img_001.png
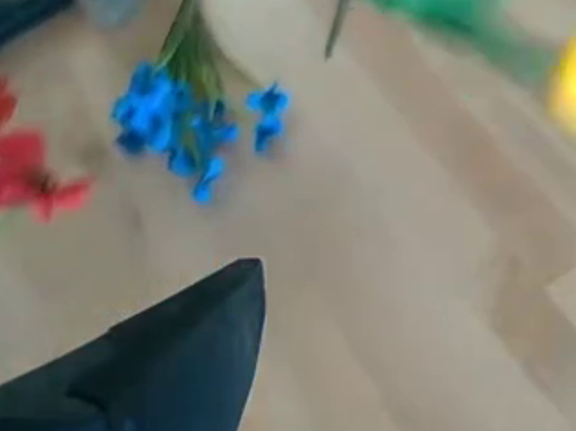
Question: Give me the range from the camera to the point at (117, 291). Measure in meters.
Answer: 0.528 m

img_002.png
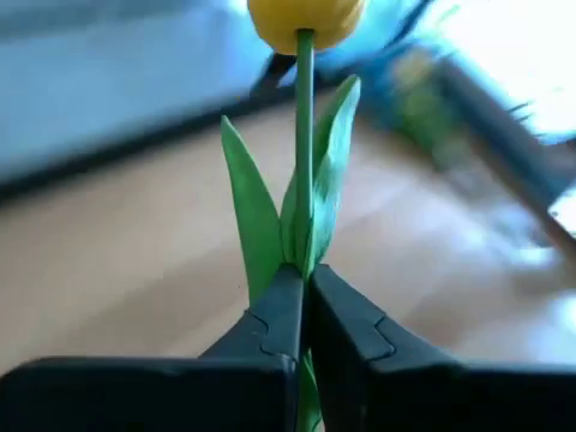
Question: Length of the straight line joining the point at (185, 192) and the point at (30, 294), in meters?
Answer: 0.133 m

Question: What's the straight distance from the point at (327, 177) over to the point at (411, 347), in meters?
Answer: 0.064 m

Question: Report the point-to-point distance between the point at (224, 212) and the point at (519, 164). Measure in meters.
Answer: 0.397 m

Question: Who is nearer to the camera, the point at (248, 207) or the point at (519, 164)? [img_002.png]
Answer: the point at (248, 207)

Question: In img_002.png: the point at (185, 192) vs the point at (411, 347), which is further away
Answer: the point at (185, 192)

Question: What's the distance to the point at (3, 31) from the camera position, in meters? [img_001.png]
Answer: 0.684 m

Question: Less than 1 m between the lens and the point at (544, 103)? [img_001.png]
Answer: yes

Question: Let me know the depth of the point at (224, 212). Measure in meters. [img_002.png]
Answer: 0.322 m

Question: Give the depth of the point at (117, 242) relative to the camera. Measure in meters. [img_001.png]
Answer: 0.548 m

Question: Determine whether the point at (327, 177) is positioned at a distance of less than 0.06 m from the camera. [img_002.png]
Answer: no

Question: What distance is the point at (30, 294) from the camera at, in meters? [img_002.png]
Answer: 0.238 m

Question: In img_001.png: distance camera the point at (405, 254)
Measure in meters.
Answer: 0.458 m

